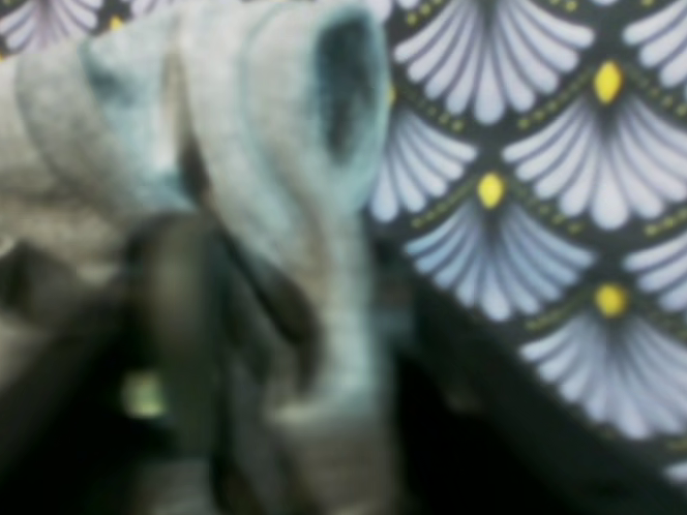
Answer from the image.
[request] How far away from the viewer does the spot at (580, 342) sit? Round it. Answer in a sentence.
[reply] The spot at (580, 342) is at a depth of 0.11 meters.
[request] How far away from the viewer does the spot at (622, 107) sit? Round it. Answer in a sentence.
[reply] The spot at (622, 107) is at a depth of 0.10 meters.
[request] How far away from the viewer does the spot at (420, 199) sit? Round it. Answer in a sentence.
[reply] The spot at (420, 199) is at a depth of 0.11 meters.
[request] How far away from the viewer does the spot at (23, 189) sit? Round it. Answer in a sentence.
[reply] The spot at (23, 189) is at a depth of 0.10 meters.
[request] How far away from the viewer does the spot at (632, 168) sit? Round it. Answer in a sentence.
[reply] The spot at (632, 168) is at a depth of 0.10 meters.
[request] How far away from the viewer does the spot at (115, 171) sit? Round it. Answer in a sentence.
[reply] The spot at (115, 171) is at a depth of 0.10 meters.
